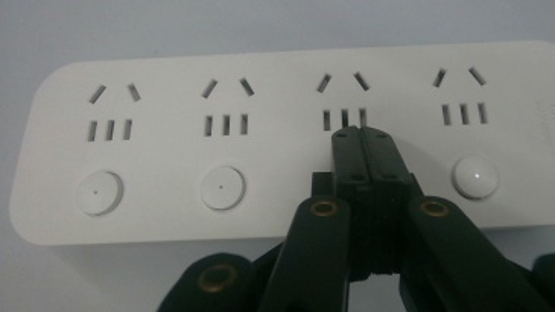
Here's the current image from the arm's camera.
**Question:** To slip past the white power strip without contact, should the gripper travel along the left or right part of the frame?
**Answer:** Right

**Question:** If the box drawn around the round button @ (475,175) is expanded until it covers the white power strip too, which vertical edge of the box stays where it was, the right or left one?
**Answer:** Right

